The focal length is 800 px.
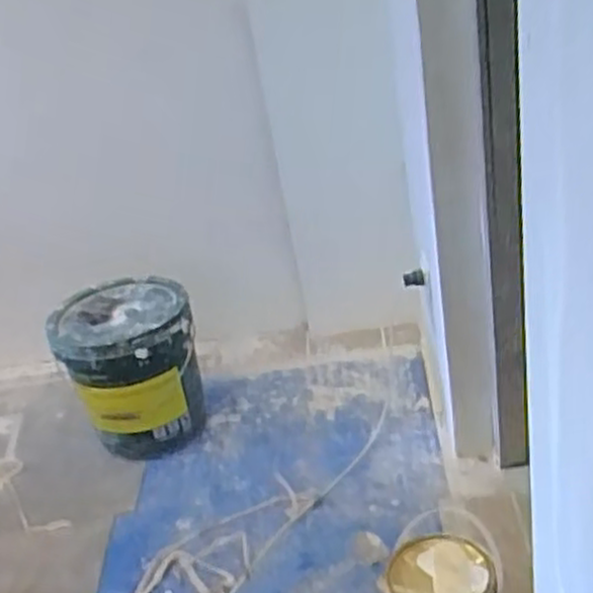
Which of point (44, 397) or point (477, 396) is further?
point (44, 397)

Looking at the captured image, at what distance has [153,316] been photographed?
1.62m

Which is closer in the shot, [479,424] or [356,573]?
[356,573]

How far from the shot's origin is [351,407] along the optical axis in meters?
1.82

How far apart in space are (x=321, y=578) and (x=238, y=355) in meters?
0.77

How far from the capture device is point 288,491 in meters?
1.57

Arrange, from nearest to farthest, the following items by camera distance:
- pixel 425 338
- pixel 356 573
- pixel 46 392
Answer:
pixel 356 573 → pixel 425 338 → pixel 46 392

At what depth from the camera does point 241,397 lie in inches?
73.25

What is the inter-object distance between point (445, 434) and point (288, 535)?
1.473 feet

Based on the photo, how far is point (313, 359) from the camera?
6.551 feet

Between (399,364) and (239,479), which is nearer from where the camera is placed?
(239,479)

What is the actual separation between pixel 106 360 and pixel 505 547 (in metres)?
0.82

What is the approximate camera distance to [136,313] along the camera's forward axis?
1677 mm

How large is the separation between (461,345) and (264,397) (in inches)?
18.94

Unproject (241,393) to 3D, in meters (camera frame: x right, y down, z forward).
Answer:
(-0.128, 0.227, 1.868)

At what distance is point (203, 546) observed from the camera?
4.866 feet

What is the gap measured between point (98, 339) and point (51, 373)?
1.691 feet

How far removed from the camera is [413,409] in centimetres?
175.5

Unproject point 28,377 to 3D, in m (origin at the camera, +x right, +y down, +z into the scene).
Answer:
(-0.669, 0.208, 2.046)

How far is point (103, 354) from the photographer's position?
155.9cm

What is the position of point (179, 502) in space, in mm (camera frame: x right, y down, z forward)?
(-237, 418, 1611)

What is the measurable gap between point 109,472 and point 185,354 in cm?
31.5

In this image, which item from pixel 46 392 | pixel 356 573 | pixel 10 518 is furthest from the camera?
pixel 46 392
